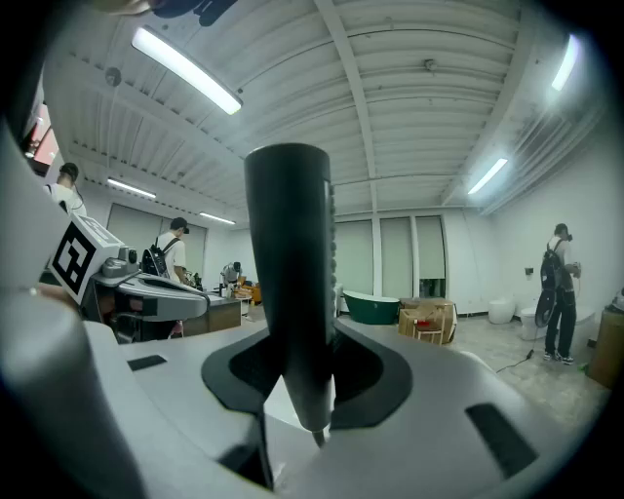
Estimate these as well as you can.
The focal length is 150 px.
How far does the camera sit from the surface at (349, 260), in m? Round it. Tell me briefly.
The camera is separated from the surface at (349, 260) by 3.96 m.
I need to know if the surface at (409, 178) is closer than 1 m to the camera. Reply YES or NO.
NO
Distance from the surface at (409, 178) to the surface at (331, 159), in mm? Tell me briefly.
Measured point to point, the surface at (331, 159) and the surface at (409, 178) are 1594 mm apart.
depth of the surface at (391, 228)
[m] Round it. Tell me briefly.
The z-distance from the camera to the surface at (391, 228) is 3.60 m.
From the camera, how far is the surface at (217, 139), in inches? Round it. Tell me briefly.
Relative to the camera, the surface at (217, 139) sits at a depth of 63 in.
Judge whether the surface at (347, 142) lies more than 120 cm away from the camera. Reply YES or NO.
YES
